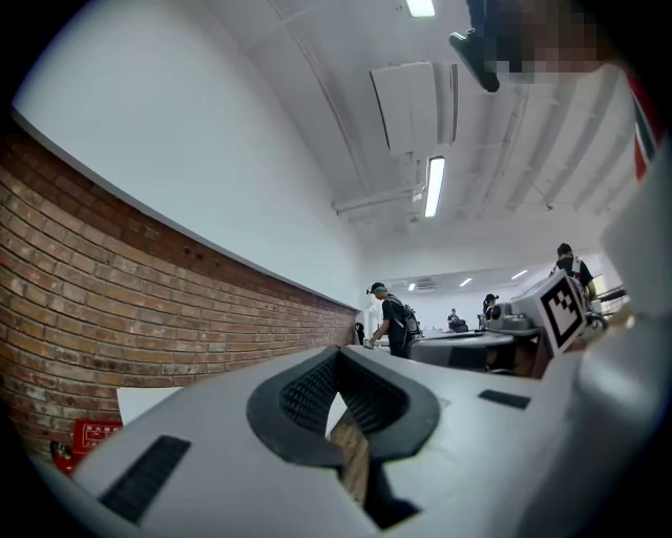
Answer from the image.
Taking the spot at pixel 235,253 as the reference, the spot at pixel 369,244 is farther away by 3.12 m.
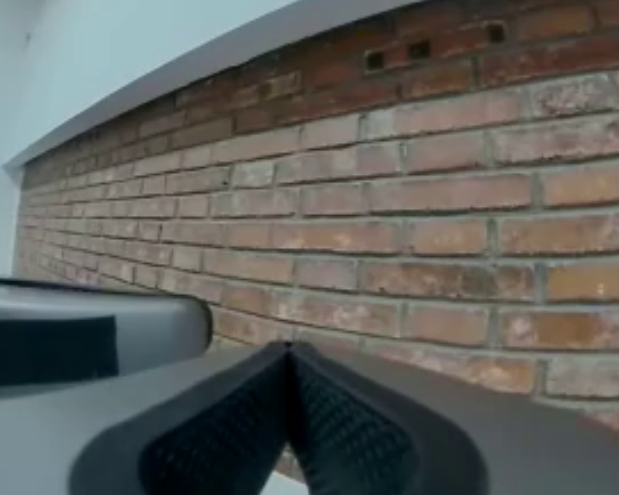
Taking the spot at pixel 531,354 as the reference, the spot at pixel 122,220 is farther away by 0.54 m.
